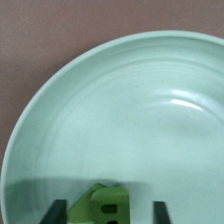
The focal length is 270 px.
To be level with the pale green plate at (179,125), the gripper must still advance 0.021 meters.
Aligning the TCP with the pale green plate at (179,125) requires a shift to the right.
The up/down offset of the pale green plate at (179,125) from the tool axis, in the gripper's own frame, is 0.058 meters up.
